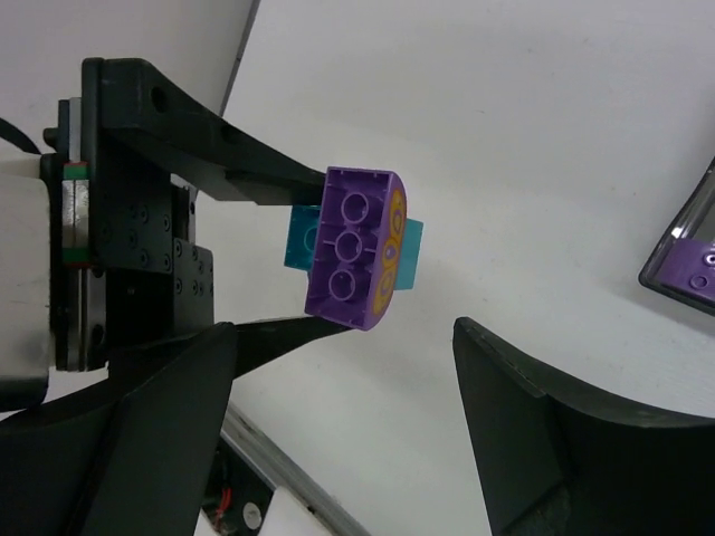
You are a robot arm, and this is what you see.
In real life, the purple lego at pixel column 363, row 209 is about 6 cm long.
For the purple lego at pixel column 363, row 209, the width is 4 cm.
